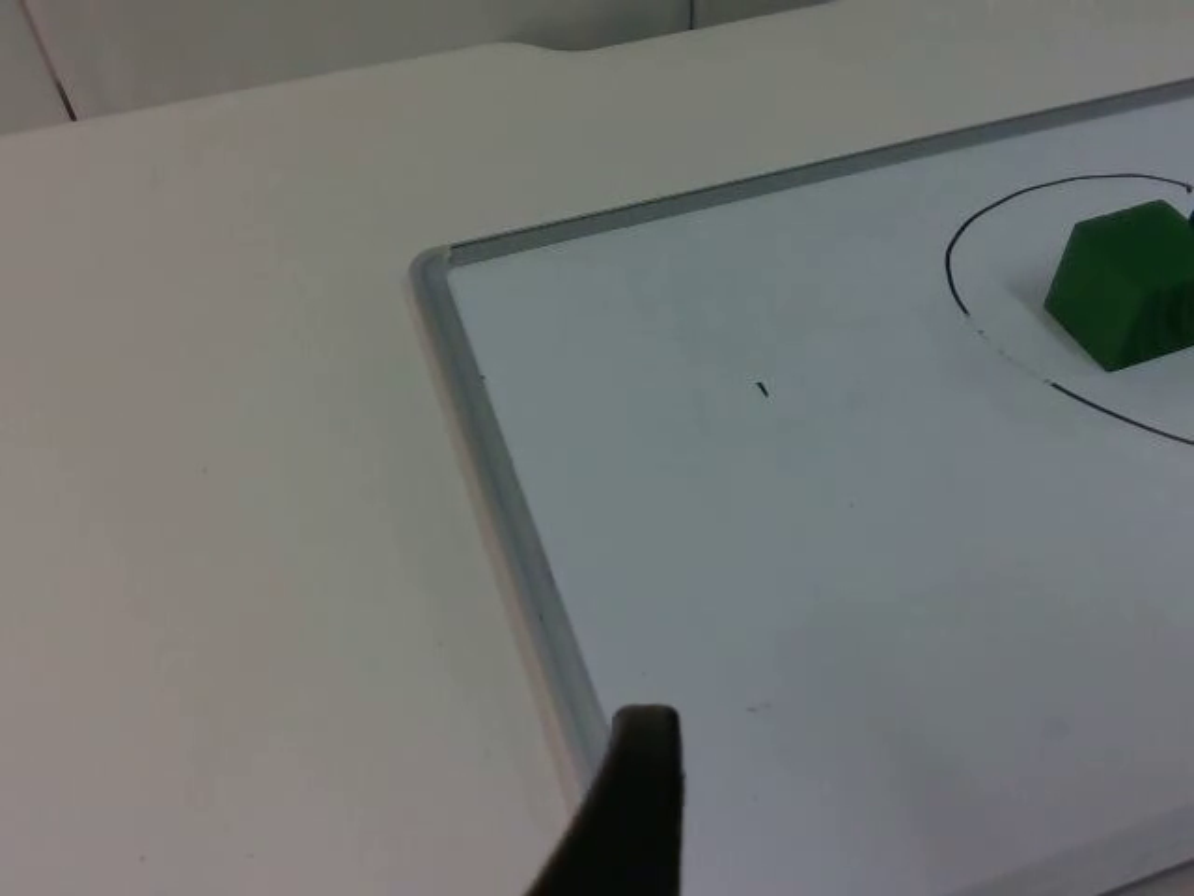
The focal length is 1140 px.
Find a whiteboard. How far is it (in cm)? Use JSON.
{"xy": [827, 504], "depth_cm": 47.5}
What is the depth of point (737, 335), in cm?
54.4
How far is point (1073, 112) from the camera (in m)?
0.657
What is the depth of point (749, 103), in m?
0.681
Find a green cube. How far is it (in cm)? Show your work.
Pixel: (1122, 294)
Endpoints: (1119, 211), (1119, 368)
Apparent size = 368 - 211 = 157 px
Physical size ≈ 6.9 cm
Depth = focal length · physical size / apparent size = 1140 · 6.9 / 157 = 50.1 cm
